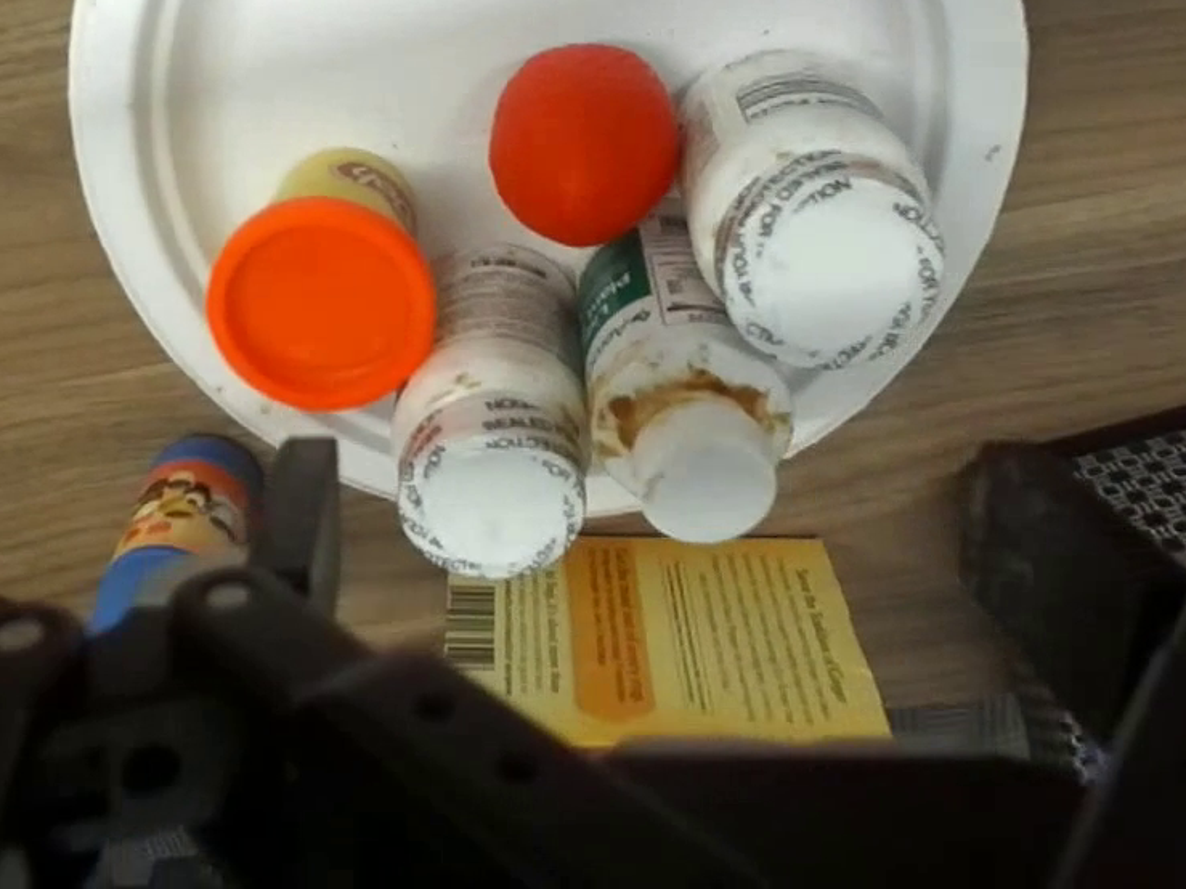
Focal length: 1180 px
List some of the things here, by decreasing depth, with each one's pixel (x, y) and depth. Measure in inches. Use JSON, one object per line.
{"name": "blue orange tube", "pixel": [199, 495], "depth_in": 12.5}
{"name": "yellow paper packet", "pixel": [618, 641], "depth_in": 12.3}
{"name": "orange lid container", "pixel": [323, 300], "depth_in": 10.2}
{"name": "red ball", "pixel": [584, 140], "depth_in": 9.8}
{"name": "white bottle", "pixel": [488, 434], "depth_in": 9.3}
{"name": "white bottle", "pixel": [690, 419], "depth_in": 8.9}
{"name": "white bottle", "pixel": [811, 222], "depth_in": 8.3}

